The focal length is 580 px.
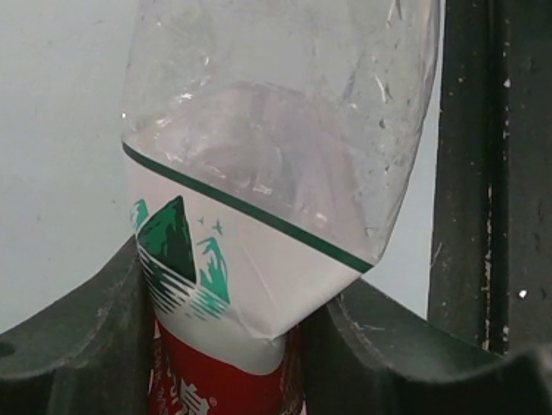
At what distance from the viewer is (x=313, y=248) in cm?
9.8

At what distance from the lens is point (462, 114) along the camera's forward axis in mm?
317

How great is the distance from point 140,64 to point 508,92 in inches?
10.13

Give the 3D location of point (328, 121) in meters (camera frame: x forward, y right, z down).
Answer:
(0.100, 0.009, -0.015)

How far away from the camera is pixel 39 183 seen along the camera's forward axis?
1.014ft

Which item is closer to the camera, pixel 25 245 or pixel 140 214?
pixel 140 214

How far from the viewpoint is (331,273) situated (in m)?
0.099

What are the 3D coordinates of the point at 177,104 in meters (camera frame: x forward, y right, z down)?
(0.108, -0.019, -0.020)

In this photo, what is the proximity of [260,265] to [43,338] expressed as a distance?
0.122ft

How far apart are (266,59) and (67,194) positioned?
0.234 meters

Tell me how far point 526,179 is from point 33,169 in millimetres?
262

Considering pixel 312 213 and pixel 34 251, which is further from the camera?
pixel 34 251

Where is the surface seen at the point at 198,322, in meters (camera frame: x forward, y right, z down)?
(0.106, -0.014, 0.021)

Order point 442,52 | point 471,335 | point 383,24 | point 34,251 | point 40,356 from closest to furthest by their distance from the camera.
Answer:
point 40,356
point 383,24
point 471,335
point 34,251
point 442,52

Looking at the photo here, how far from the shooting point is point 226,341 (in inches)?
4.14

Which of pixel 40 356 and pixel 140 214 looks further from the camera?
pixel 140 214

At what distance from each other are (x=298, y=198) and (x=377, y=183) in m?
0.014

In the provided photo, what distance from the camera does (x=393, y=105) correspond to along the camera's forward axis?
0.100m

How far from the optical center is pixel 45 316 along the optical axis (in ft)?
0.296

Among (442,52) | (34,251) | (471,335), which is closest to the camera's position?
(471,335)

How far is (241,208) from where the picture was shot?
4.02 inches

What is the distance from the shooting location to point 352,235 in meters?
0.099

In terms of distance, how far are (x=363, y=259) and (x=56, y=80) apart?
291mm
